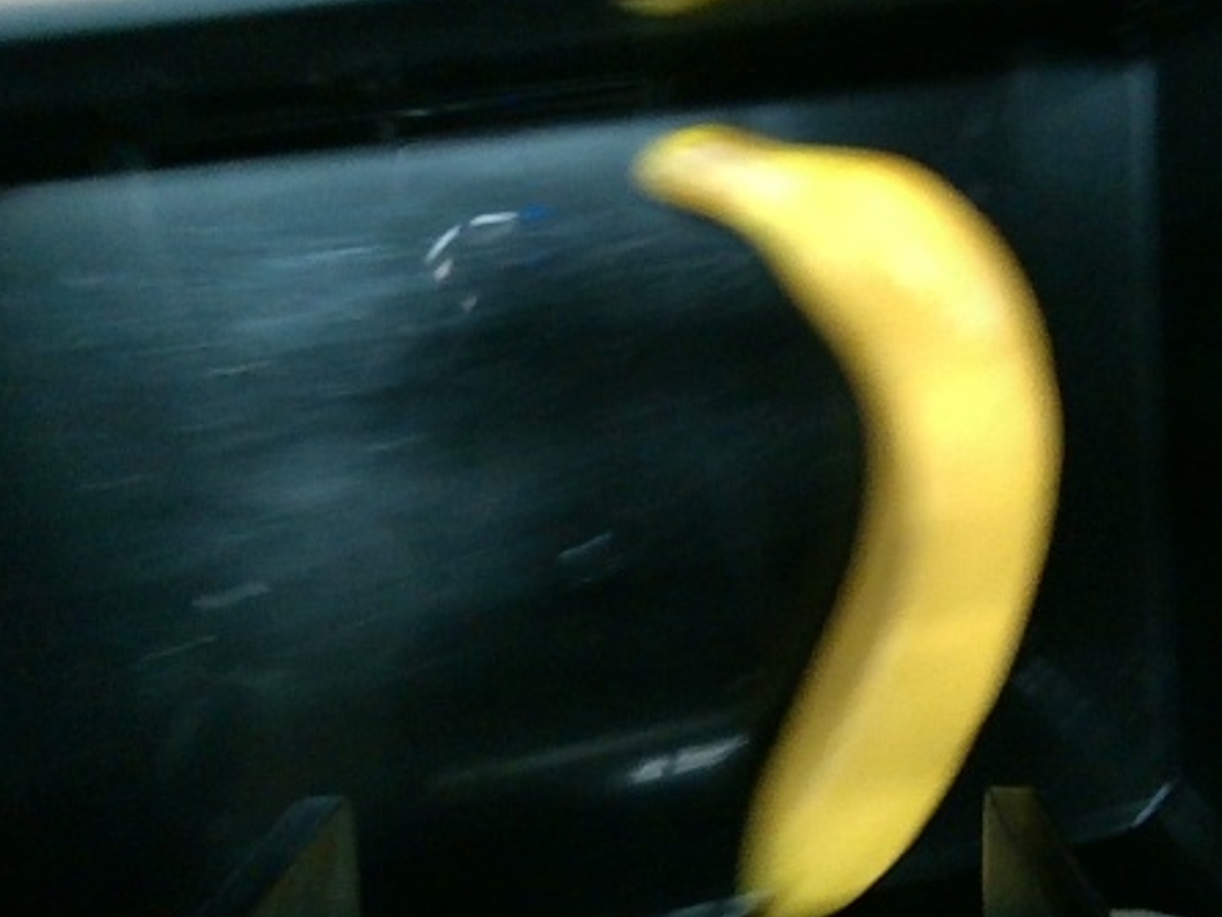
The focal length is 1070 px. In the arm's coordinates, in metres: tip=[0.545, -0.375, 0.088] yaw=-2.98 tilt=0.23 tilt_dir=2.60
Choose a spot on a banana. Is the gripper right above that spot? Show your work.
Banana: pixel (928, 538)
Going straight down, the gripper lands at: (628, 575)
Offset right in the picture ≈ 0.063 m
Offset up in the picture ≈ 0.018 m
Picture right, in the arm's axes = (cos(yaw), sin(yaw)) = (cos(-2.98), sin(-2.98)) = (-0.987, -0.161)
Picture up, in the arm's axes = (-sin(yaw), cos(yaw)) = (0.161, -0.987)
Move = offset right × picture right + offset up × picture up = 0.063 × (-0.987, -0.161) + 0.018 × (0.161, -0.987) = (-0.059, -0.028) m
New position = tip + move = (0.545, -0.375) + (-0.059, -0.028) = (0.486, -0.403) m
Distance to move = √((-0.059)² + (-0.028)²) = 0.065 m
Lined up (within 0.02 m)? 0.065 ≥ 0.02, so no
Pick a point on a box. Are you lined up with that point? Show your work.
Box: pixel (265, 428)
Going straight down, the gripper lands at: (628, 575)
Offset right in the picture ≈ -0.079 m
Offset up in the picture ≈ 0.042 m
Picture right, in the arm's axes = (cos(yaw), sin(yaw)) = (cos(-2.98), sin(-2.98)) = (-0.987, -0.161)
Picture up, in the arm's axes = (-sin(yaw), cos(yaw)) = (0.161, -0.987)
Move = offset right × picture right + offset up × picture up = -0.079 × (-0.987, -0.161) + 0.042 × (0.161, -0.987) = (0.085, -0.029) m
New position = tip + move = (0.545, -0.375) + (0.085, -0.029) = (0.630, -0.404) m
Distance to move = √(0.085² + (-0.029)²) = 0.090 m
Lined up (within 0.02 m)? 0.090 ≥ 0.02, so no
